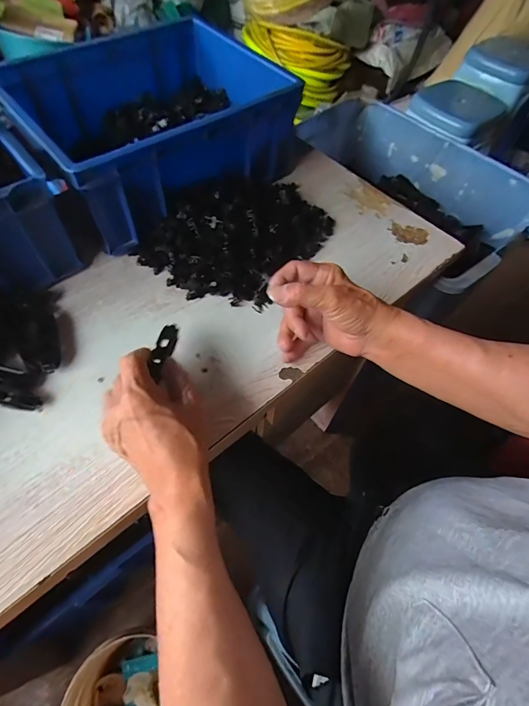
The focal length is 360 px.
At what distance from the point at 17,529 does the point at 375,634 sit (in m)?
0.342

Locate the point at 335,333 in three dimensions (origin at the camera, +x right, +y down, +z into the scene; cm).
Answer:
(7.6, -2.0, 38.3)

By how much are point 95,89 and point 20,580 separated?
0.622 meters

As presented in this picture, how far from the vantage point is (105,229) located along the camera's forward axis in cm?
46.1

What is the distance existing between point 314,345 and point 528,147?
212.1 centimetres

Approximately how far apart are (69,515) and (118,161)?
1.188 ft

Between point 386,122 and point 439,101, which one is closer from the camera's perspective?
point 386,122

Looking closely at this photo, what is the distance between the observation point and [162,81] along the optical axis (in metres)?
0.591

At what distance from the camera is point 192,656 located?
0.786ft

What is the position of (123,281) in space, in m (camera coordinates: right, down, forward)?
(-0.182, -0.091, 0.467)

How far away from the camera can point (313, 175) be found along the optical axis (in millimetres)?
594

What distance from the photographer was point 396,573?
0.320 m

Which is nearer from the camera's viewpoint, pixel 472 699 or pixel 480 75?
pixel 472 699

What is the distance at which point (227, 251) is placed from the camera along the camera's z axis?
461 millimetres

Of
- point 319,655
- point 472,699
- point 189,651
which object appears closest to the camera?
point 472,699

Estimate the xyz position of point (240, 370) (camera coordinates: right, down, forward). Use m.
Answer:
(-0.028, 0.022, 0.414)

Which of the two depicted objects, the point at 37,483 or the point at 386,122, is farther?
the point at 386,122

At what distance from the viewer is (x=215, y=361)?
413mm

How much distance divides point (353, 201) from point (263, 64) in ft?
0.738

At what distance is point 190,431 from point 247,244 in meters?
0.271

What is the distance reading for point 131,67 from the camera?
0.558m

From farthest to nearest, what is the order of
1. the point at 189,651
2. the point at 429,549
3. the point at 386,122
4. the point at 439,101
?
1. the point at 439,101
2. the point at 386,122
3. the point at 429,549
4. the point at 189,651

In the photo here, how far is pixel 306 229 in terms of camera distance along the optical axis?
517mm
